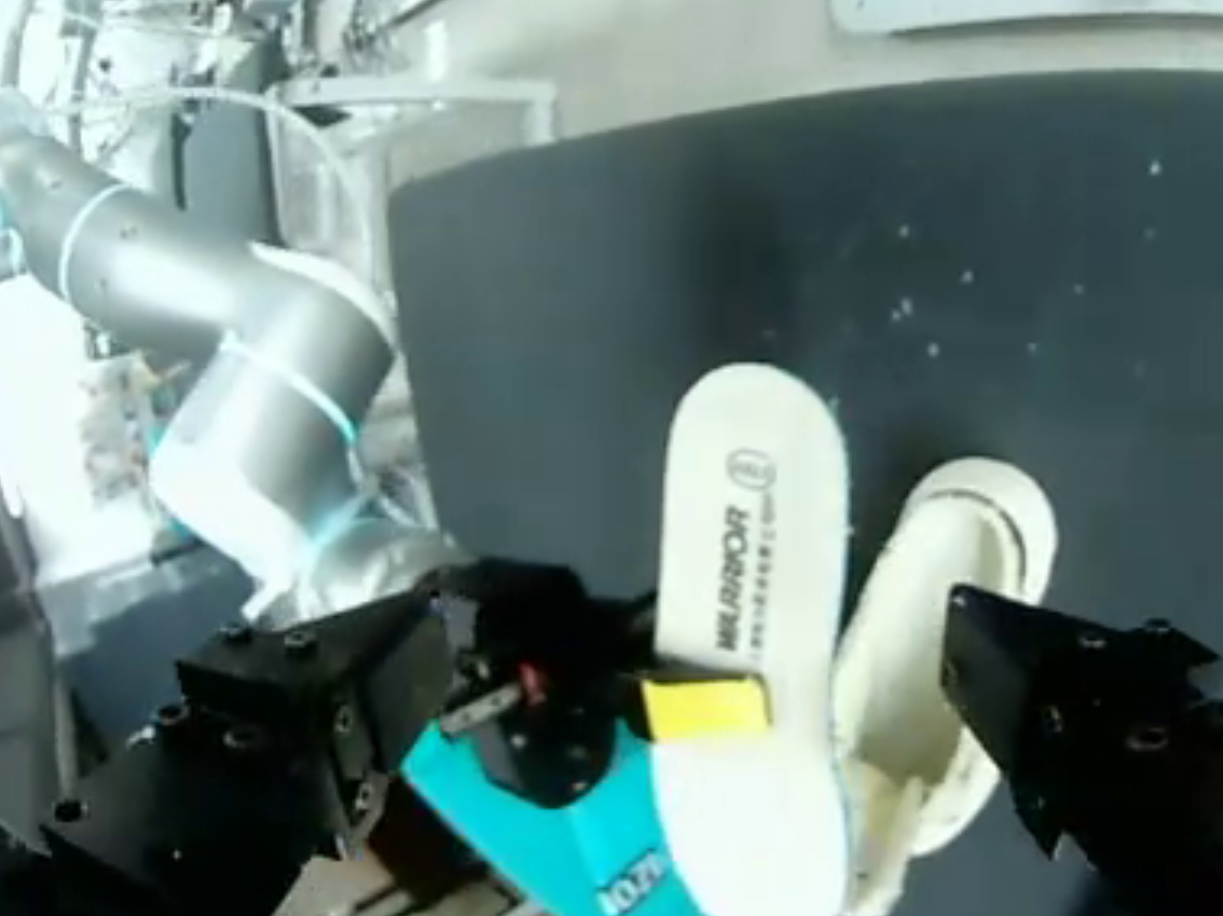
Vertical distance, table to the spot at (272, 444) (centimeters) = 23
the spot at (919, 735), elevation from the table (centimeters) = 3
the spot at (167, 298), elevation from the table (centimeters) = 27
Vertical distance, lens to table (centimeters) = 31
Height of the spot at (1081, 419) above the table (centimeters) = 0
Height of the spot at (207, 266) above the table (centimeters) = 24
